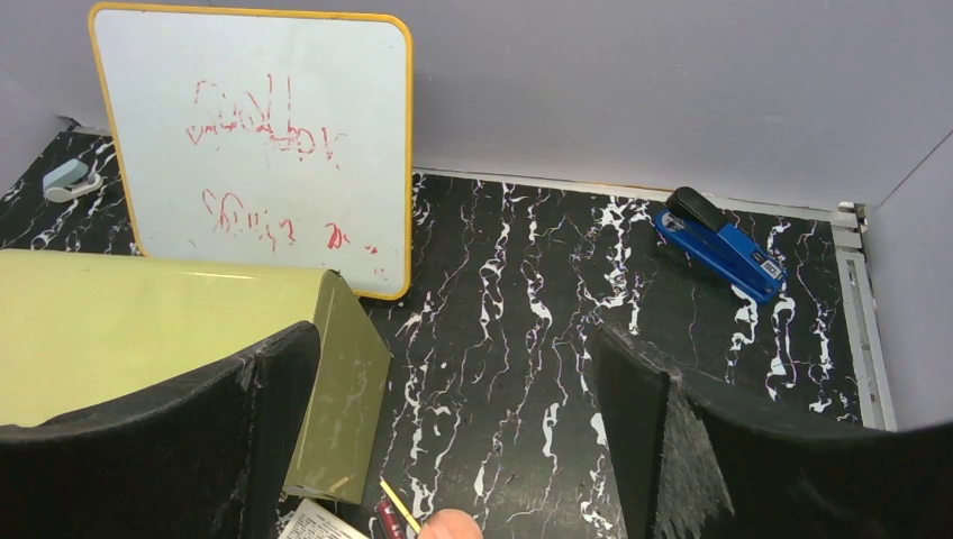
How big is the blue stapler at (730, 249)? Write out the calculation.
True size ~ 14.5 cm
Endpoints: (665, 204), (782, 284)
Apparent size = sqrt((782 - 665)**2 + (284 - 204)**2) = 142 px
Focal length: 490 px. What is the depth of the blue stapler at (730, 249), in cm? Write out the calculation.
Depth = focal length * true size / apparent size = 490 * 14.5 / 142 = 50.0 cm
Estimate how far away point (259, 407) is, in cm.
10.8
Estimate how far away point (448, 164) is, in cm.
66.1
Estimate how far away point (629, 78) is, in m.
0.507
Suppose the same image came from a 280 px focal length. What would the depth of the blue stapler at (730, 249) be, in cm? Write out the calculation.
Depth = focal length * true size / apparent size = 280 * 14.5 / 142 = 28.6 cm
